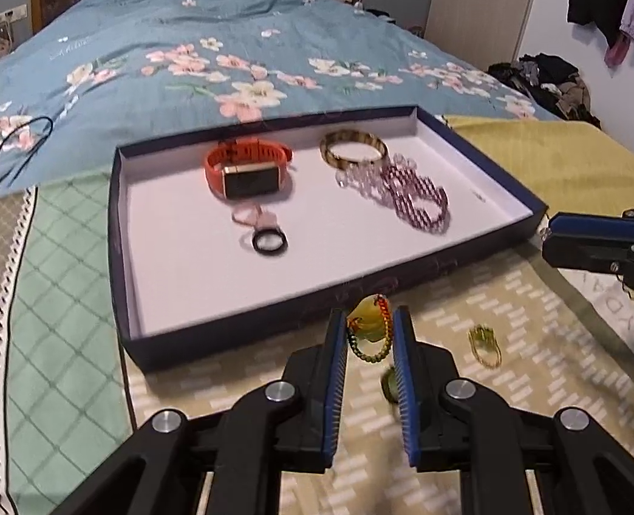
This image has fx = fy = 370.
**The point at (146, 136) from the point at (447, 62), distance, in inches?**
Estimated: 33.7 in.

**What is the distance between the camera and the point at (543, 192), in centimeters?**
Maybe 31.4 cm.

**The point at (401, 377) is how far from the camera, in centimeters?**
That's 9.0 cm.

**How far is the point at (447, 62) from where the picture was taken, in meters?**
It's roughly 0.911 m from the lens.

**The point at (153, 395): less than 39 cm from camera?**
yep

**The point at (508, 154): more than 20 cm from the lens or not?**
yep

